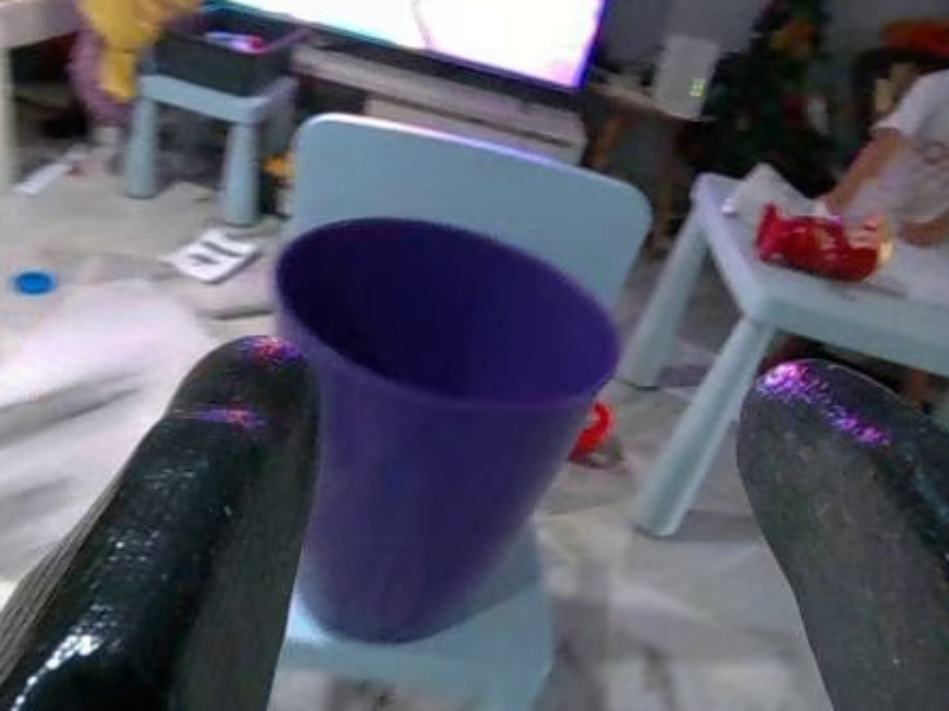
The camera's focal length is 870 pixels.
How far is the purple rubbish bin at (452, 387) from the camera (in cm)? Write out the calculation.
True size ≈ 33.2 cm
Edges: (439, 224), (469, 598)
Size in pixels = √((469 − 439)² + (598 − 224)²) = 375 px
Depth = focal length × true size / size in pixels = 870 × 33.2 / 375 = 77.0 cm
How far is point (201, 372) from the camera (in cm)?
9.0
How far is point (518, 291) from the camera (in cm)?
80.8
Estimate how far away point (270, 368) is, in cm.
8.7
